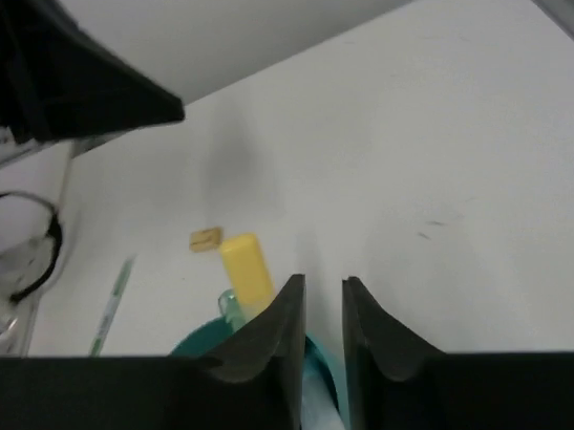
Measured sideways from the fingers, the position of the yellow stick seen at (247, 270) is 45 mm left.
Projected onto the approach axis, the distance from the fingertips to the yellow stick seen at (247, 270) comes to 57 mm.
